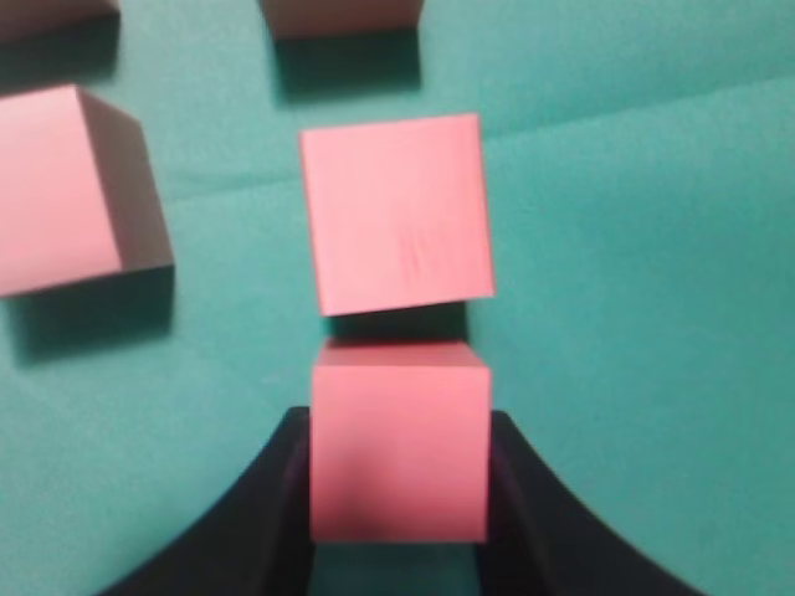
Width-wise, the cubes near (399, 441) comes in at 29 millimeters.
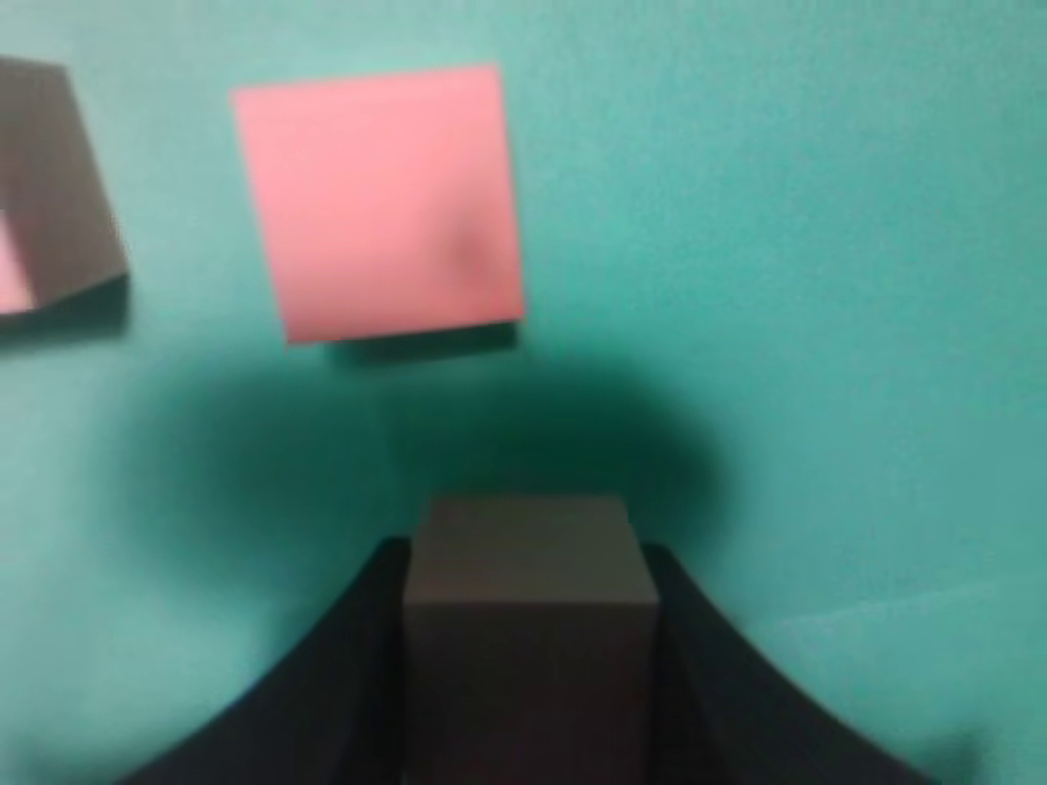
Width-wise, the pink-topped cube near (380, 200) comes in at 32 millimeters.
